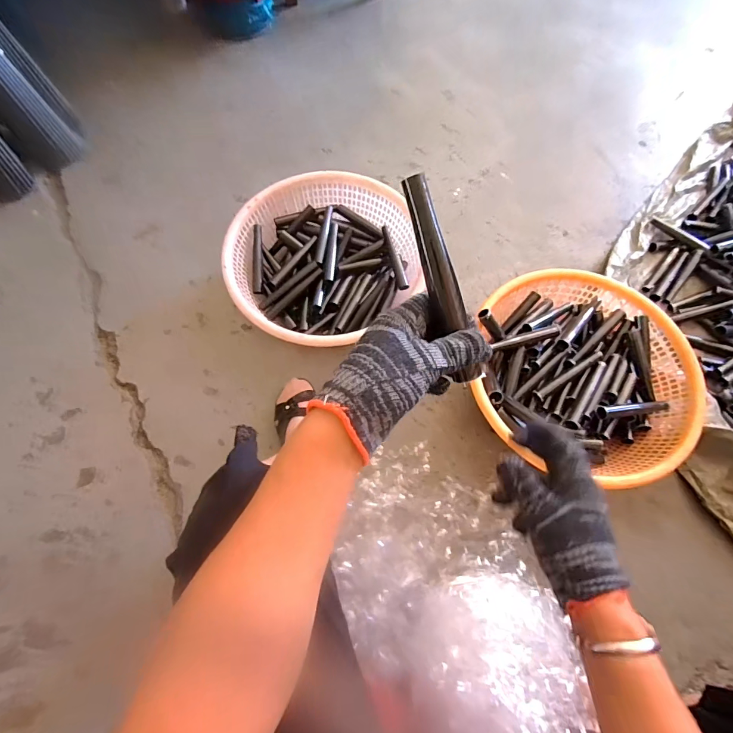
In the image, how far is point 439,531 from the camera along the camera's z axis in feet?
2.226

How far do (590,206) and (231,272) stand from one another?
89.1 centimetres

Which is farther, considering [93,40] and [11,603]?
[93,40]

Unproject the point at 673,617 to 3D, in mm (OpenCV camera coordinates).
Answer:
(523, 427, 669)

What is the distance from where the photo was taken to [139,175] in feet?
3.204

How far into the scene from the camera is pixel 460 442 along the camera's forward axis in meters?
0.772

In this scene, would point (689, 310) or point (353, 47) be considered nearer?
point (689, 310)

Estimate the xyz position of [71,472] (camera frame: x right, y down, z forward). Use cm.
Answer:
(-54.5, 19.5, 72.5)

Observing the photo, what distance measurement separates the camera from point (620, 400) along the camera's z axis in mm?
729

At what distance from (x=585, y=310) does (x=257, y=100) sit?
1.021 metres

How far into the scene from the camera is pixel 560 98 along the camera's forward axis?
1.174 m

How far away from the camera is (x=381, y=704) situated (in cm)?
53.1

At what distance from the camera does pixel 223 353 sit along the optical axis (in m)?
0.827

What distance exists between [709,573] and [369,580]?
1.999 feet

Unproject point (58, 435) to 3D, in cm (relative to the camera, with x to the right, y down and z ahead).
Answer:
(-58.7, 13.2, 74.7)

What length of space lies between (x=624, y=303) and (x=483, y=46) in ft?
3.386

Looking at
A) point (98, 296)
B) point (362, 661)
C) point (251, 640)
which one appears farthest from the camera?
point (98, 296)

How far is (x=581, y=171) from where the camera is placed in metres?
1.042

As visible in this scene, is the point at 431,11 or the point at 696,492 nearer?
the point at 696,492

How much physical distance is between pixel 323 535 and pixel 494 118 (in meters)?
1.232

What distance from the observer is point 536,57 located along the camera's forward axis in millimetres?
1249

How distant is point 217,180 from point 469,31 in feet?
3.334

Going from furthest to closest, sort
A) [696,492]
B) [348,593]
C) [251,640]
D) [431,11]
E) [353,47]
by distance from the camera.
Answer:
[431,11]
[353,47]
[696,492]
[348,593]
[251,640]
